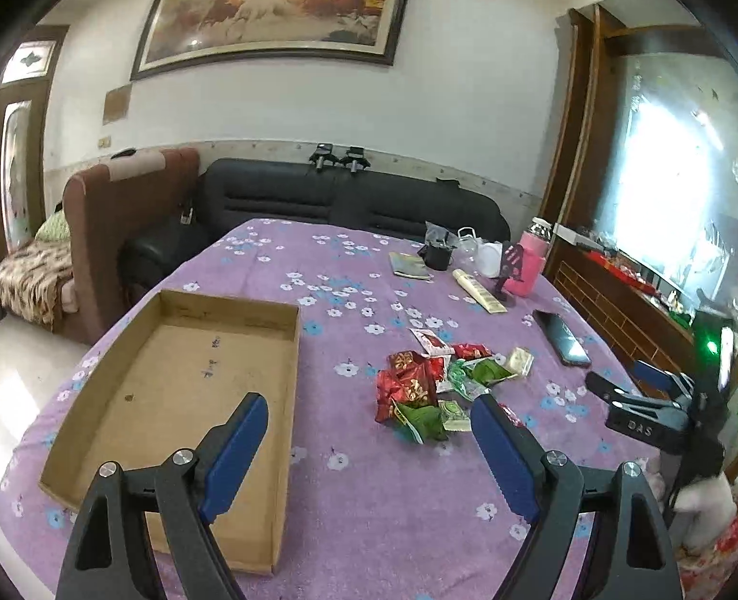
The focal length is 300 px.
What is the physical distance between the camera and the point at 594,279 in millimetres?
1014

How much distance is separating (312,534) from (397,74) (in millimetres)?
1957

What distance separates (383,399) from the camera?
0.278 m

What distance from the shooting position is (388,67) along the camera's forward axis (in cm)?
135.7

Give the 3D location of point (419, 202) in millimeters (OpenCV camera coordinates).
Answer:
(278, -537, 1547)

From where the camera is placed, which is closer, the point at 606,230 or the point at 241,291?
the point at 241,291

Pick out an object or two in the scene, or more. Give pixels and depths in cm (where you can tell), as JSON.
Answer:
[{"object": "shallow cardboard box", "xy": [291, 368], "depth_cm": 27.3}, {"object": "purple cloth", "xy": [383, 488], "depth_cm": 21.0}, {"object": "framed painting", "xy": [273, 18]}, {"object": "black cup", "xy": [438, 255], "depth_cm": 65.2}, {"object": "black sofa", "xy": [325, 200], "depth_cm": 149.4}, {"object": "brown armchair", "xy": [119, 209]}]

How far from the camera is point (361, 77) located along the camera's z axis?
4.555 feet

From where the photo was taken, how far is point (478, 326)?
0.471 meters

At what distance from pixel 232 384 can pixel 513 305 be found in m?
0.546

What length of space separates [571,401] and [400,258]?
461 millimetres

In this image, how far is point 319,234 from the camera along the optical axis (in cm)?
71.8

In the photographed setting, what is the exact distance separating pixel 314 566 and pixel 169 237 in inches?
57.10

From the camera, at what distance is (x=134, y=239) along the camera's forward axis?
1044mm

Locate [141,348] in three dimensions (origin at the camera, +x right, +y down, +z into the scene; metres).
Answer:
(-0.274, 0.054, 0.273)

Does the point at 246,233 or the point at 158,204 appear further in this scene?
the point at 158,204

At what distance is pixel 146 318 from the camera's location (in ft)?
0.954

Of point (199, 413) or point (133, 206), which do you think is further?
point (133, 206)
